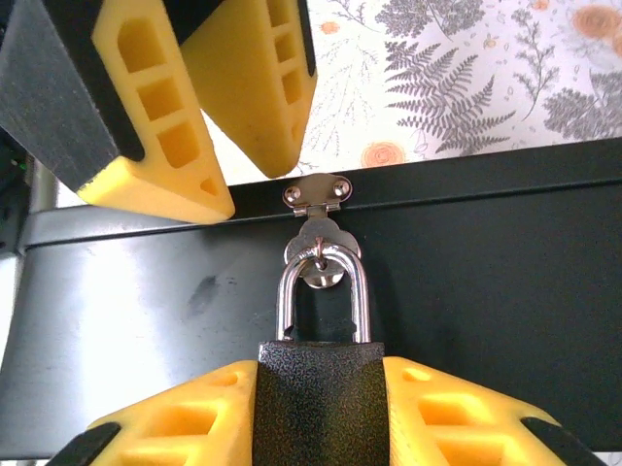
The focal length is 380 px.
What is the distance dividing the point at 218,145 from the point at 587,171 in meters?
0.316

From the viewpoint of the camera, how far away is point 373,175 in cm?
12.6

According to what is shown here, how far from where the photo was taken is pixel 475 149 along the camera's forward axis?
1.046ft

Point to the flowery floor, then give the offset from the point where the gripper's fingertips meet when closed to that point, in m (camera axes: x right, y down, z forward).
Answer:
(466, 78), offset (0.140, -0.178, 0.254)

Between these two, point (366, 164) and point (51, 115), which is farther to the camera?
point (366, 164)

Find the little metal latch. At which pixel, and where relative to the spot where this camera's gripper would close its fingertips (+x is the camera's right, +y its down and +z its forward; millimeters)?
(316,194), offset (0, -48, 30)

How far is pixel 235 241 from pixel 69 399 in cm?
7.1

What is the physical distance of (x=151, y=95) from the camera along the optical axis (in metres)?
0.088

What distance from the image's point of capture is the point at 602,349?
0.102m

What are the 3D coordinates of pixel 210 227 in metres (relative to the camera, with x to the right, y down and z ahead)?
(-0.035, -0.002, 0.129)

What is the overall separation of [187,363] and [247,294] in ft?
0.089

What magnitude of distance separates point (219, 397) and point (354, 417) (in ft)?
0.092

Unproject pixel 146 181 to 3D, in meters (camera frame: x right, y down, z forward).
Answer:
(-0.039, -0.012, 0.087)

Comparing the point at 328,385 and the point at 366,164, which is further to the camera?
the point at 366,164

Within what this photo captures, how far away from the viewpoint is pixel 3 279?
35.7 cm

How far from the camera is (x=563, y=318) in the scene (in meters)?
0.106

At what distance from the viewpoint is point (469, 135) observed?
32.5cm

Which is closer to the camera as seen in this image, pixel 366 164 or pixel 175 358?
pixel 175 358

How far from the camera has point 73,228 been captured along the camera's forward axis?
0.459 ft
